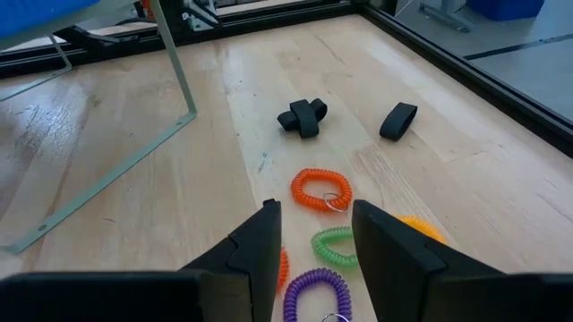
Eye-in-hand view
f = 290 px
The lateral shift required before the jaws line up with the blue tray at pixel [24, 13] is 18.0 cm left.
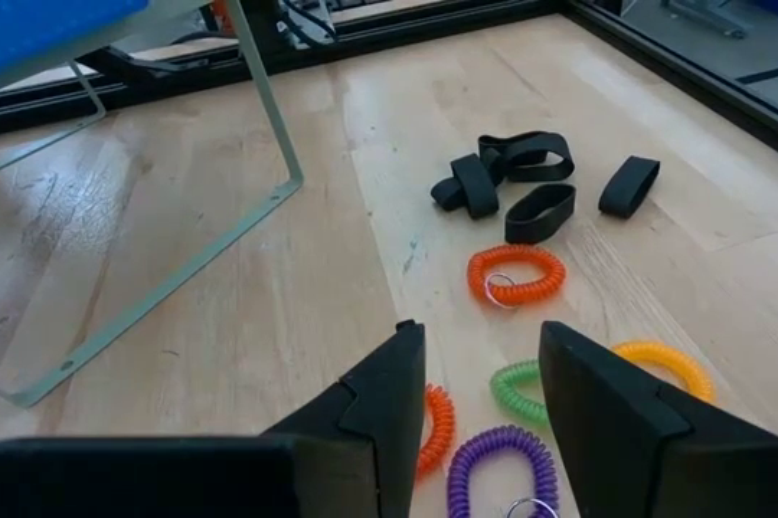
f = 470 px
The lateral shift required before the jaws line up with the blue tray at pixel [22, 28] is 17.8 cm left.
